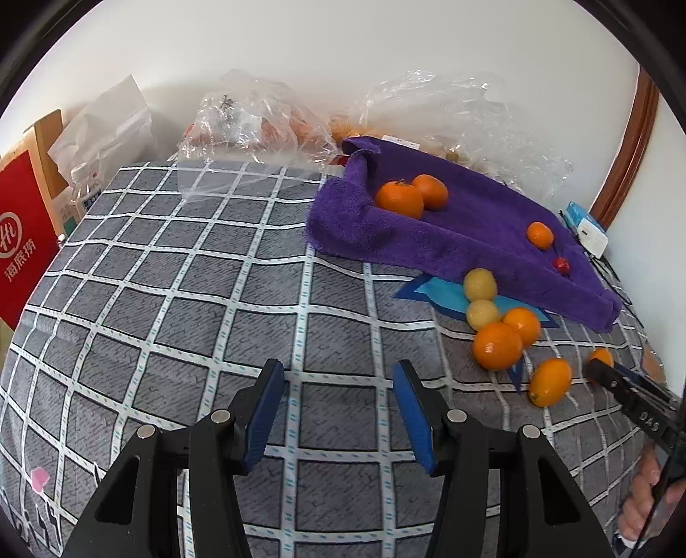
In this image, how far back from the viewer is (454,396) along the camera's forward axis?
0.425ft

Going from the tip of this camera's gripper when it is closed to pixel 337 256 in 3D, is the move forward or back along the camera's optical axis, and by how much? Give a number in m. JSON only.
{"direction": "forward", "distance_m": 0.054}

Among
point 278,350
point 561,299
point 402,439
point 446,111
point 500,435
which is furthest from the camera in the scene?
point 446,111

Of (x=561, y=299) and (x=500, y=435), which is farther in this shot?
(x=561, y=299)

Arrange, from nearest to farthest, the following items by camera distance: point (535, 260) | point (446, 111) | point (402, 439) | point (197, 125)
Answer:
1. point (402, 439)
2. point (197, 125)
3. point (535, 260)
4. point (446, 111)

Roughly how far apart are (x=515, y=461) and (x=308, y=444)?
0.084 m

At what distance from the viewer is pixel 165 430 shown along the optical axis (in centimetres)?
9.1

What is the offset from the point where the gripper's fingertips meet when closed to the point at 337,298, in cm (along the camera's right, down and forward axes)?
(-0.1, -3.4, 2.6)

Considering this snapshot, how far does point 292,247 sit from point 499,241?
0.225 m

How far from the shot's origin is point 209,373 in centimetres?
11.7

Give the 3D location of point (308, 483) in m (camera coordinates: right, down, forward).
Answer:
(-0.013, 0.078, 0.091)

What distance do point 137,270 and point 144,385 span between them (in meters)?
0.089

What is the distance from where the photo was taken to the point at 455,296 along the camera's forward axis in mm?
185

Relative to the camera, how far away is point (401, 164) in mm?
302

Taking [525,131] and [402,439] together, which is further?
[525,131]

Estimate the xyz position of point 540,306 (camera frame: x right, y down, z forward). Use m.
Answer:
(0.192, 0.008, 0.198)

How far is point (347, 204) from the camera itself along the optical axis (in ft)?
0.543

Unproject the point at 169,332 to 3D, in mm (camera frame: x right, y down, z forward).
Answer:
(-94, 19, 123)

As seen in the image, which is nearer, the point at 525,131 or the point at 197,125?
the point at 197,125

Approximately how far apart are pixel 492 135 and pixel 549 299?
0.337 meters

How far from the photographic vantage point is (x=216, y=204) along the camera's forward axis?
20.6 cm

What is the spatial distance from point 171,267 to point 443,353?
0.185 metres

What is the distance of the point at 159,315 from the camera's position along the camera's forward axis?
129 mm

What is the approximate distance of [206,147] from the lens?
22.7 centimetres

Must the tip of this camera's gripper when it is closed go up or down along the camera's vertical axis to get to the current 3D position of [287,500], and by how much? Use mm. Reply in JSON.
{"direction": "down", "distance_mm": 48}

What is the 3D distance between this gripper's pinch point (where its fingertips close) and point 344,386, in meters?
0.011

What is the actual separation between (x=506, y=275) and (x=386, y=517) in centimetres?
18.9
